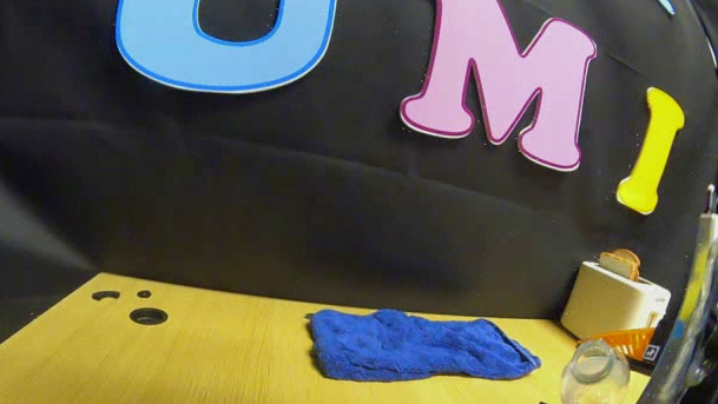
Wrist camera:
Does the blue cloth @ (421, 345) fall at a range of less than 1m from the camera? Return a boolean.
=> true
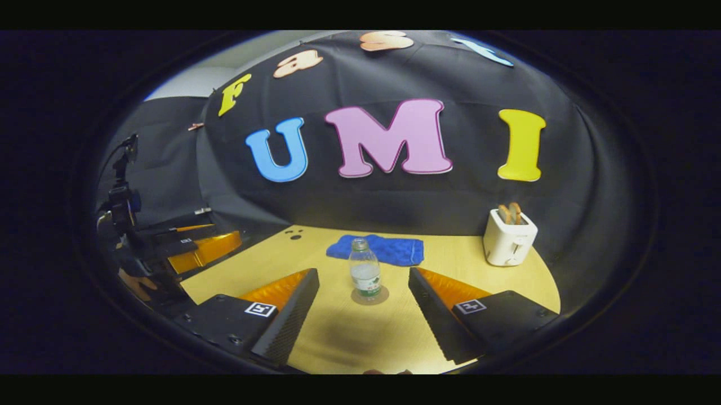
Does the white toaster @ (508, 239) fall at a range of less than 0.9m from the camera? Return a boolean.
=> true
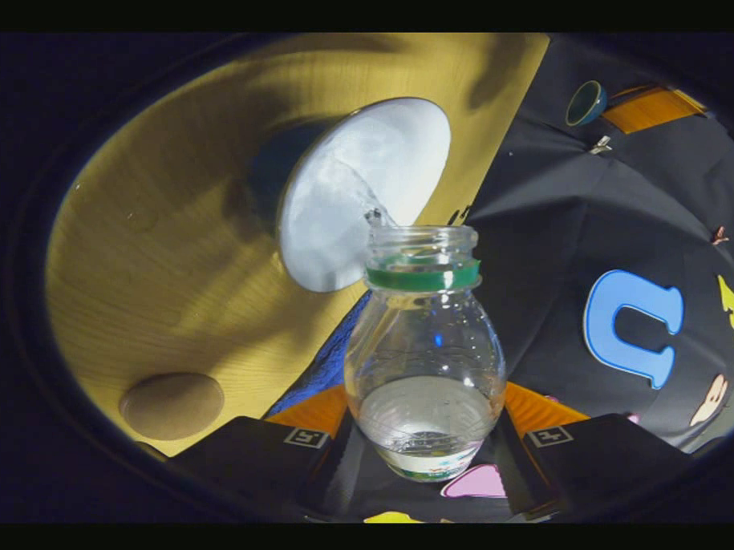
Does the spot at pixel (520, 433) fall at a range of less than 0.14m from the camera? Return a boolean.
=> true
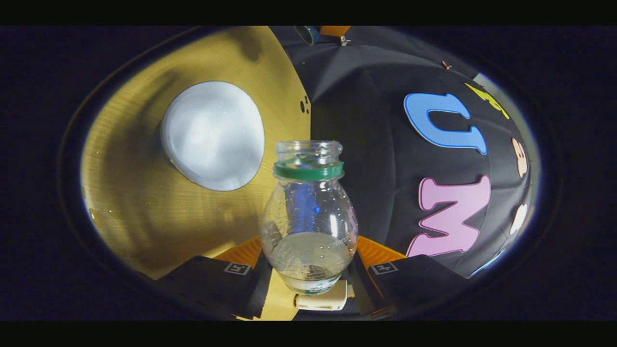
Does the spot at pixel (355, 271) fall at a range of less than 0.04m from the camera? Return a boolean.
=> false
